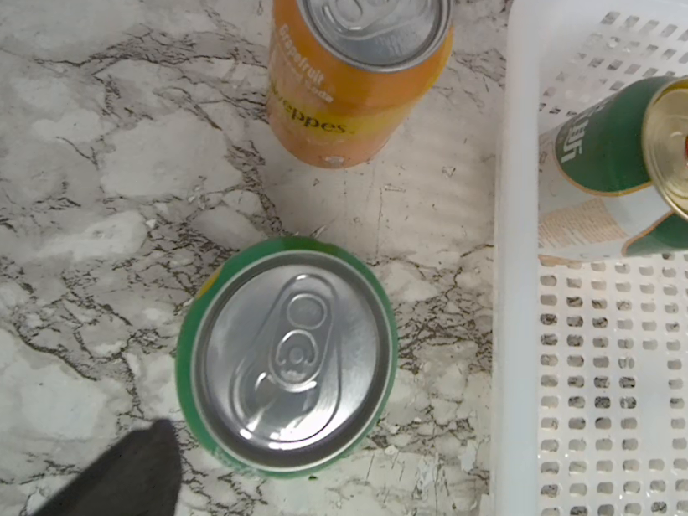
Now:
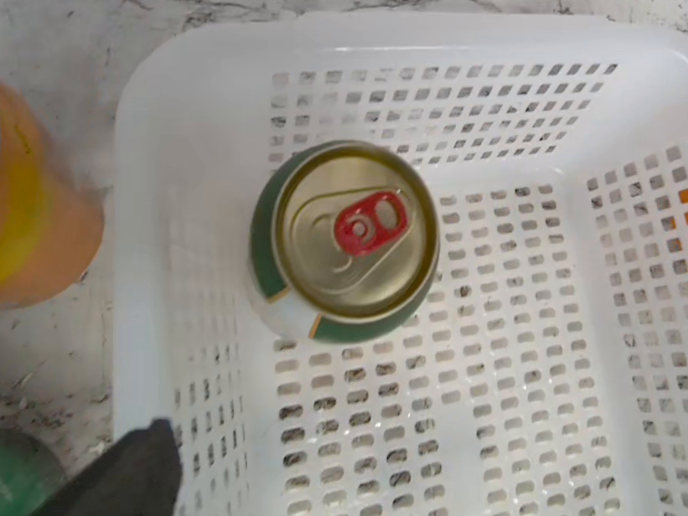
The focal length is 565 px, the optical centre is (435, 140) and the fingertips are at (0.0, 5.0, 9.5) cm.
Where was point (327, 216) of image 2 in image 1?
[679, 132]
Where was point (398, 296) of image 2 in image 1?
out of view
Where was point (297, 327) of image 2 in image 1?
[633, 221]
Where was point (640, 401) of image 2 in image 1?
out of view
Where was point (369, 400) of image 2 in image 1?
[583, 327]
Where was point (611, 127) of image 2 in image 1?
out of view
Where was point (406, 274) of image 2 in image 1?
out of view
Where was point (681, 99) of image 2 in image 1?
out of view
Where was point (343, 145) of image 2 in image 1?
out of view
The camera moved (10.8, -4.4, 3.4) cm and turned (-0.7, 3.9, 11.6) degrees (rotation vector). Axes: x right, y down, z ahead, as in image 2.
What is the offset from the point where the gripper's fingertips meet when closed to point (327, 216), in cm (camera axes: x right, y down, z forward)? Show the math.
Same point in image 1: (679, 132)
Lens distortion: small
With the camera's turn undone = (679, 132) rotated by (0.7, -3.9, -11.6) degrees = (628, 82)
Disparity in x = 628 - 327 = 301 px
Pixels from centre = 628 - 435 = 193 px
Depth = (focal length * move right - pixels from centre * move ahead) / disparity = (565 * 10.8 - 193 * 3.4) / 301 = (6102 - 656.2) / 301 = 5445.8 / 301 = 18.1 cm
Right of the camera = (x - centre x) * depth / focal length = (327 - 435) * 18.1 / 565 = -3.5 cm
Down from the camera = (y - centre y) * depth / focal length = (216 - 140) * 18.1 / 565 = 2.4 cm
From the fingertips = (right, down, depth) - fingertips = (-3.5, 2.4, 18.1) - (0.0, 5.0, 9.5) = (-3.5, -2.6, 8.6) cm
Would closing now pinch that exact spot? no
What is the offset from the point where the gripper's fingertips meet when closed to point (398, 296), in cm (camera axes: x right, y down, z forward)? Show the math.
Same point in image 1: out of view, so can't triangulate
Depth by eye: about 18.0 cm
Right of the camera: about -1.2 cm
Down from the camera: about 4.7 cm
From the fingertips = (right, down, depth) - fingertips = (-1.2, 4.7, 18.0) - (0.0, 5.0, 9.5) = (-1.2, -0.3, 8.5) cm
Would closing now pinch that exact spot? no
